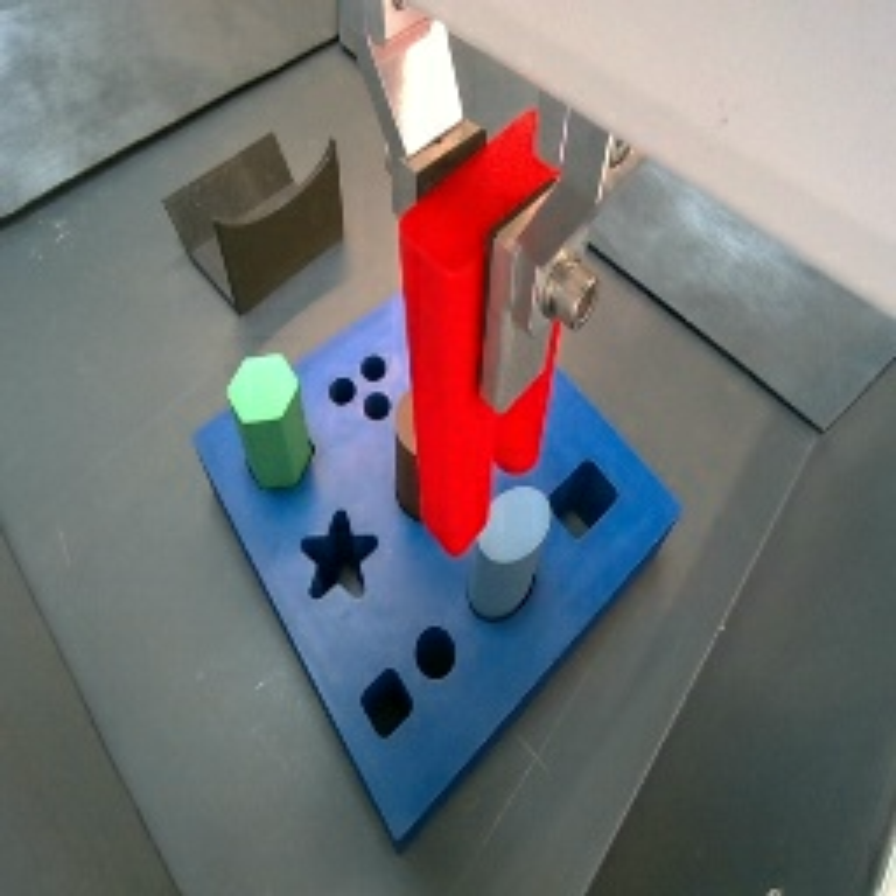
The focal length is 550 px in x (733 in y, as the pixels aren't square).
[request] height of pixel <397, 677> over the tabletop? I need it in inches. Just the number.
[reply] 1.8
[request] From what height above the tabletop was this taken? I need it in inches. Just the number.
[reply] 13.6
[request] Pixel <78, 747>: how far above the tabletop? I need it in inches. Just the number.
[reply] 0.6
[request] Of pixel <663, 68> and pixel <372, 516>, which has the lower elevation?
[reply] pixel <372, 516>
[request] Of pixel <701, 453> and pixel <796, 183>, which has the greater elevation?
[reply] pixel <796, 183>
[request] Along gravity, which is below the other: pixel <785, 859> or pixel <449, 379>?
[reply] pixel <785, 859>
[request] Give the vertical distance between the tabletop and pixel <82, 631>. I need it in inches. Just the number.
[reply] 0.0
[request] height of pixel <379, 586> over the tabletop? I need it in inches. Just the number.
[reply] 1.9
